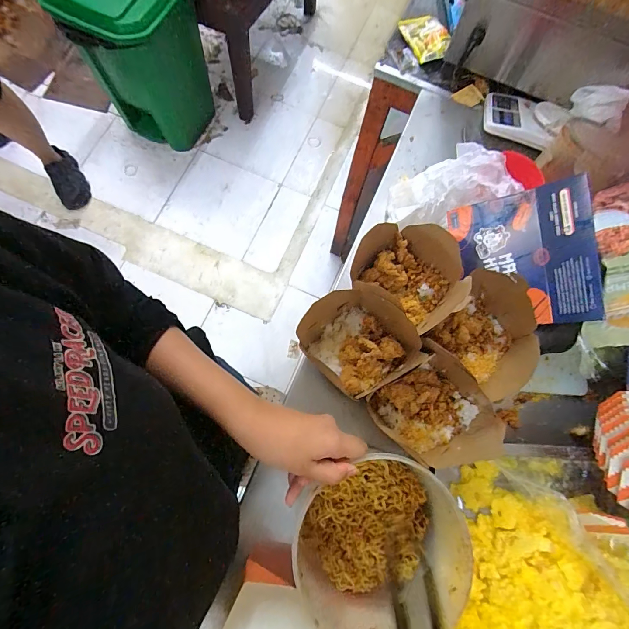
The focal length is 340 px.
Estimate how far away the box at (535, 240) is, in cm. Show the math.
Edge pixels: (464, 272), (598, 246)
True size ≈ 18.1 cm
Size in pixels = √((598 − 464)² + (272 − 246)²) = 136 px
Depth = focal length × true size / size in pixels = 340 × 18.1 / 136 = 45.3 cm
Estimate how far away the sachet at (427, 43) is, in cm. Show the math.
Edge pixels: (416, 17), (439, 59)
True size ≈ 9.2 cm
Size in pixels = √((439 − 416)² + (59 − 17)²) = 48 px
Depth = focal length × true size / size in pixels = 340 × 9.2 / 48 = 65.2 cm
